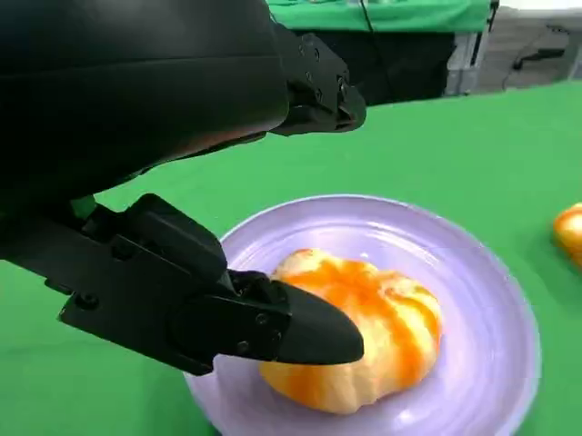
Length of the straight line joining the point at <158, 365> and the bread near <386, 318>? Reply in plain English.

That's roughly 133 mm.

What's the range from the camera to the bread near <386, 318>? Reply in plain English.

Somewhere near 172 mm.

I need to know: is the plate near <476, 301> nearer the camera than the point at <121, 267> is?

No

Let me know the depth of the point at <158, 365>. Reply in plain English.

207 mm from the camera.

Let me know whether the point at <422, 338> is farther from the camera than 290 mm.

No

